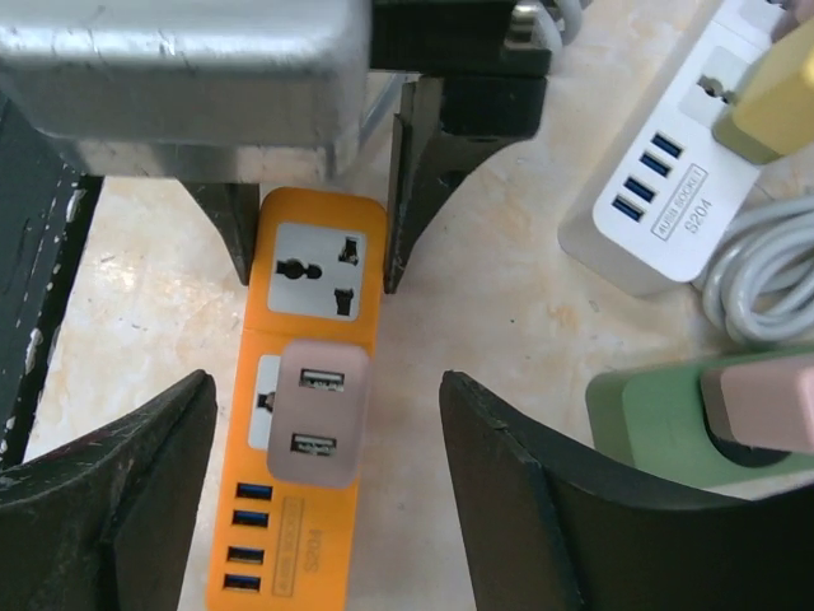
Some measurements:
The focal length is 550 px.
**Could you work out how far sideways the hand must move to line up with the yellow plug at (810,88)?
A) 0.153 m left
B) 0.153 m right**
B

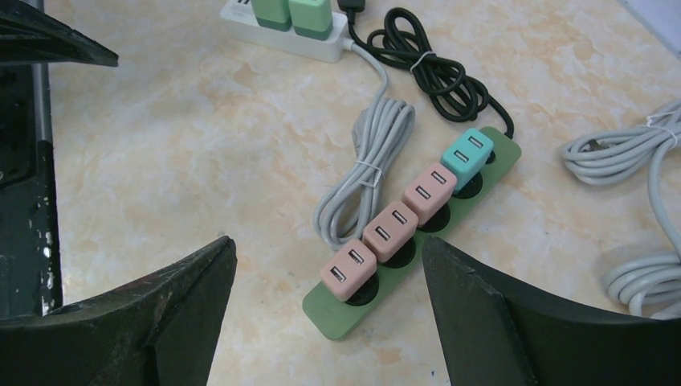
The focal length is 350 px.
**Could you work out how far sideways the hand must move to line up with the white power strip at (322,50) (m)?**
0.017 m left

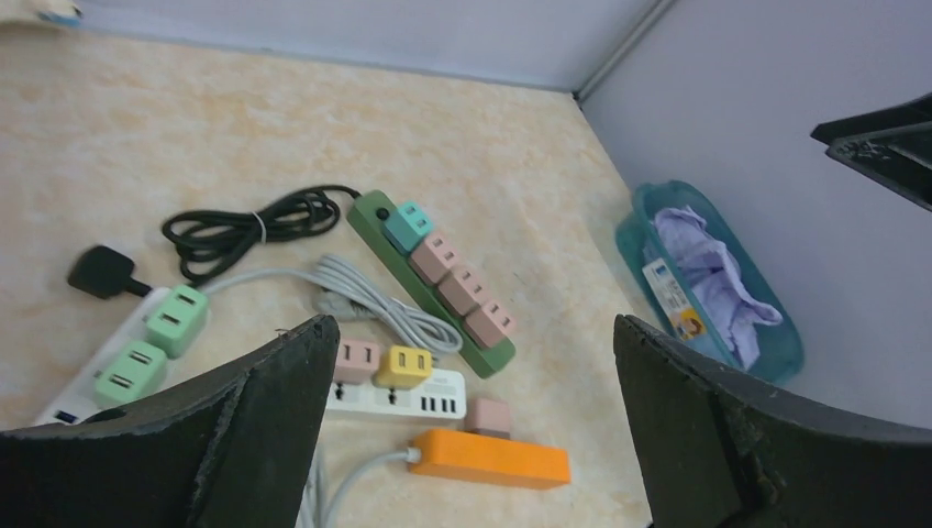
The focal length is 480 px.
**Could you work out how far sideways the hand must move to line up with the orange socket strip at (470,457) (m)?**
0.003 m left

